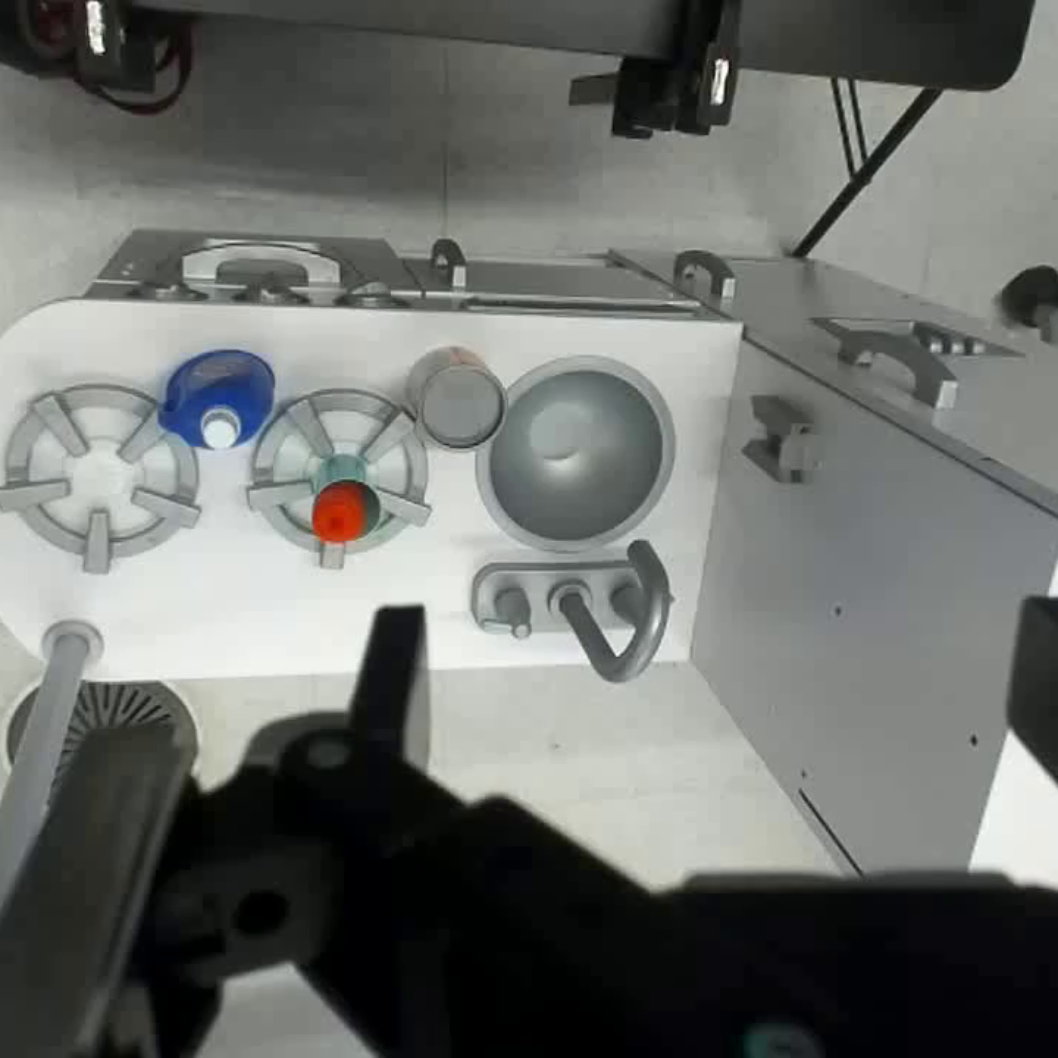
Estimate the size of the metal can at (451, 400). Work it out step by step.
Physical size ~ 6.3 cm
Edge pixels: (417, 421), (494, 375)
Size in pixels = sqrt((494 - 417)**2 + (421 - 375)**2) = 90 px
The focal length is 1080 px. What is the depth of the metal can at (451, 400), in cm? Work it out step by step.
Distance from the camera = focal length * physical size / size in pixels = 1080 * 6.3 / 90 = 75.6 cm
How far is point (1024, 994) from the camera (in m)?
0.084
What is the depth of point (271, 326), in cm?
76.6
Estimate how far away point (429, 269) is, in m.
0.954
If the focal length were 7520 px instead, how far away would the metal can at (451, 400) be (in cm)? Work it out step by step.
Distance from the camera = focal length * physical size / size in pixels = 7520 * 6.3 / 90 = 526.4 cm
